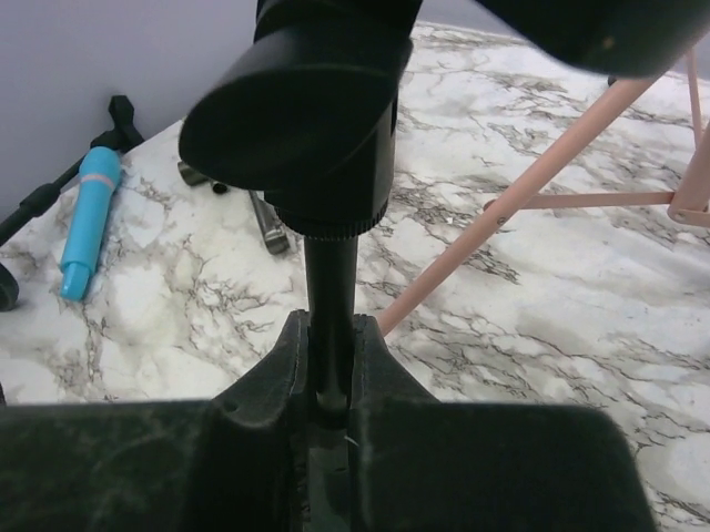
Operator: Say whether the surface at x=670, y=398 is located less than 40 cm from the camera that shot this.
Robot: Yes
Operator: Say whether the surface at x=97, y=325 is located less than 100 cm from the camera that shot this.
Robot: Yes
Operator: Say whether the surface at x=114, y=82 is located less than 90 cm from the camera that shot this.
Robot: Yes
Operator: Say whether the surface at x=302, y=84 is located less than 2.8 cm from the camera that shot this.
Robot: No
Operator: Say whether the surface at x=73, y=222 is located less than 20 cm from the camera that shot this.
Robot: No
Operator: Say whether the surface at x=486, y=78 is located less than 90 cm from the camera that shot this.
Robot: Yes
